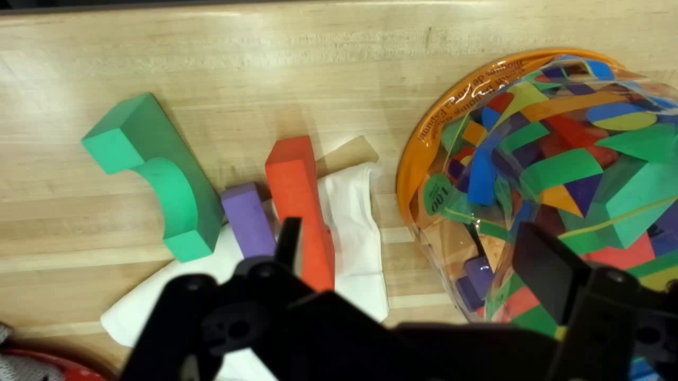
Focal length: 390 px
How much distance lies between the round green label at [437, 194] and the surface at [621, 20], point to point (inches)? Best guess: 9.2 inches.
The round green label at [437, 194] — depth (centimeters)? 37.6 centimeters, roughly.
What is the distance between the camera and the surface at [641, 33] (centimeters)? Approximately 37.0 centimeters.
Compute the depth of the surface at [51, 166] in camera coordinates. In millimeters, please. 407 millimeters from the camera.
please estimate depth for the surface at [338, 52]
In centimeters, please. Maybe 36.0 centimeters.
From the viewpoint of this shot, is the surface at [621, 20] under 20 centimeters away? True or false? False
